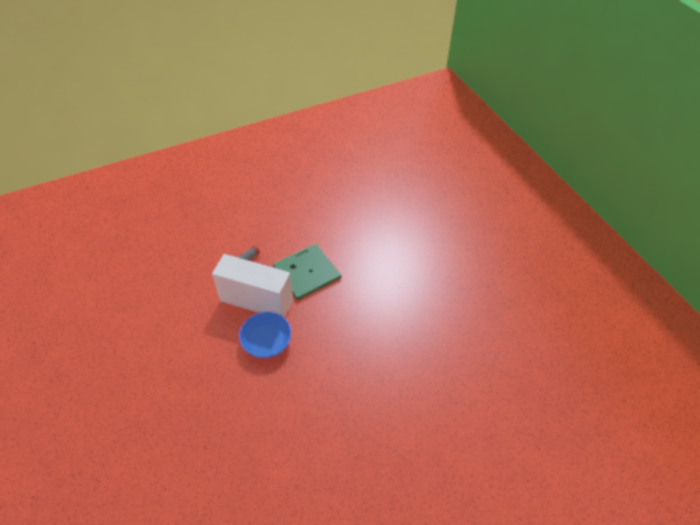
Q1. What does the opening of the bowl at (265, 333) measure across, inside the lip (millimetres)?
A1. 83

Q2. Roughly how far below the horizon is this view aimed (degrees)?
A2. 52

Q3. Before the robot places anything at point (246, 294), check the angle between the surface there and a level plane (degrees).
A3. 90

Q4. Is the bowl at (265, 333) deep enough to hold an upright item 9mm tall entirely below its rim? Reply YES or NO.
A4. YES

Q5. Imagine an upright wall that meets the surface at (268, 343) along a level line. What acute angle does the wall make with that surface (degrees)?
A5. 90

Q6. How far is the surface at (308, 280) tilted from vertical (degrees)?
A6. 89

